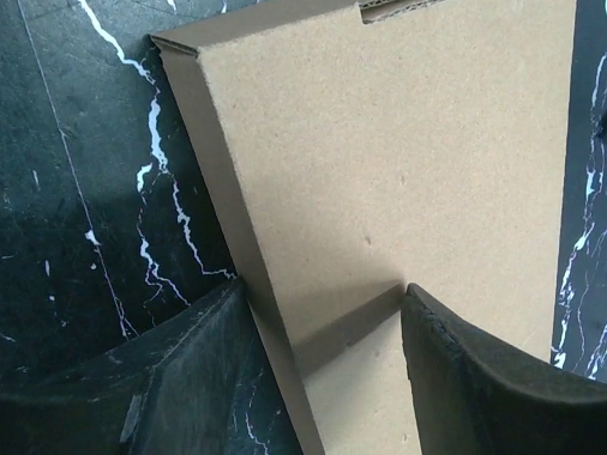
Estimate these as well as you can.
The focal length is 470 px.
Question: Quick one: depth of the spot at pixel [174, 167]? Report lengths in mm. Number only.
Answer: 128

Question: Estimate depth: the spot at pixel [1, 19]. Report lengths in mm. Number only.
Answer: 99

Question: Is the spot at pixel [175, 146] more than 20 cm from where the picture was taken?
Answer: no

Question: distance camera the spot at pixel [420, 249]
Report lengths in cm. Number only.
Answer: 14.5

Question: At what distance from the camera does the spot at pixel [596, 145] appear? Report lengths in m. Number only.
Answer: 0.254

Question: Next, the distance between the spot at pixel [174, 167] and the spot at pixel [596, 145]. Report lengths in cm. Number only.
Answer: 23.7

